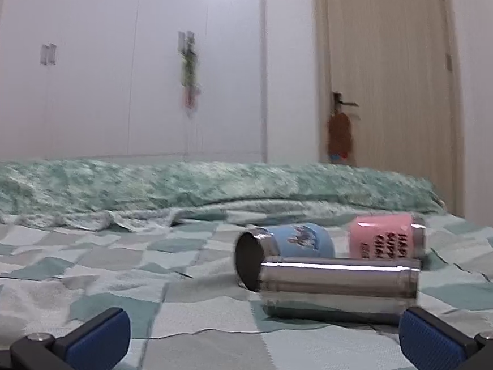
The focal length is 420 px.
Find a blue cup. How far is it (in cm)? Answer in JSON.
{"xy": [284, 241], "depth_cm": 51.3}
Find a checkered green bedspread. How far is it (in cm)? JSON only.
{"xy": [206, 358], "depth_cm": 30.5}
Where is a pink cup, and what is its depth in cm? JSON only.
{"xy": [376, 235], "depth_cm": 61.6}
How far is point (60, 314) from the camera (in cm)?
36.7
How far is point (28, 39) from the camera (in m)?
2.183
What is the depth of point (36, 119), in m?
2.228
